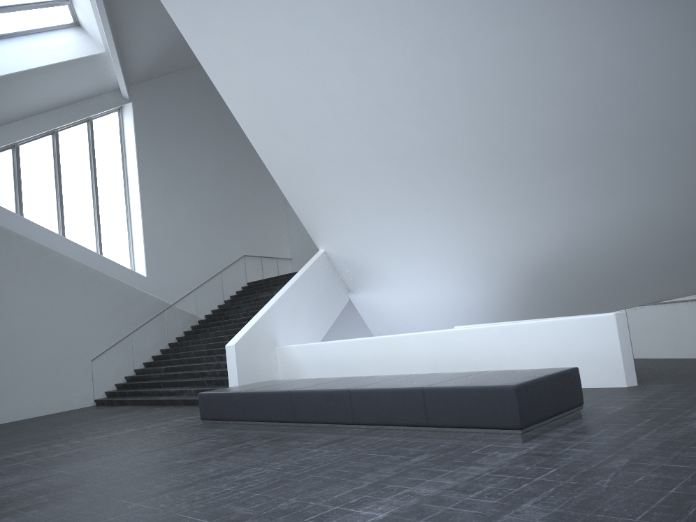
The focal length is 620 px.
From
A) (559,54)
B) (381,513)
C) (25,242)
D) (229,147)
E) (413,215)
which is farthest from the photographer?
(229,147)

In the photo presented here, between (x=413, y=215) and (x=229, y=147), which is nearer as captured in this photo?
(x=413, y=215)

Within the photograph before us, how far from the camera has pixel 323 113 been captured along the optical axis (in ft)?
42.5

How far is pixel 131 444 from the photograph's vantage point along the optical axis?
9.17 meters

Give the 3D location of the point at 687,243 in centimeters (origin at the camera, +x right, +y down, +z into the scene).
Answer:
(585, -30, 1068)

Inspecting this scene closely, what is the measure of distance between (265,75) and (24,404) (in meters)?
10.3

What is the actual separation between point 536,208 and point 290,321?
6757 mm

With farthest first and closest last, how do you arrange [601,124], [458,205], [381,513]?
[458,205] > [601,124] > [381,513]

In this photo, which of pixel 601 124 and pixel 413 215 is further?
pixel 413 215

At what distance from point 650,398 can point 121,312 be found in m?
15.4

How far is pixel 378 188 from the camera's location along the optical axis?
14229mm

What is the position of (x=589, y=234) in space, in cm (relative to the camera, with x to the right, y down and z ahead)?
(460, -51, 1179)

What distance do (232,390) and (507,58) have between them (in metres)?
6.66

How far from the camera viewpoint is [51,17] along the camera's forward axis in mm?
16209

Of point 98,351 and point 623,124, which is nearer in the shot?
point 623,124

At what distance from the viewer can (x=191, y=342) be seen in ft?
63.4

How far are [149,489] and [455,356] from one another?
642 centimetres

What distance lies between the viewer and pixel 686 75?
26.8ft

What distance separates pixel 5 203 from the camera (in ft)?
54.9

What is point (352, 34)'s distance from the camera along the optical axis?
1068 cm

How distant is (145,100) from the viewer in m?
21.1

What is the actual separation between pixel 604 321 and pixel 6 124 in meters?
15.4

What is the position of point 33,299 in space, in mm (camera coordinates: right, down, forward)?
(-8294, 1015, 16383)
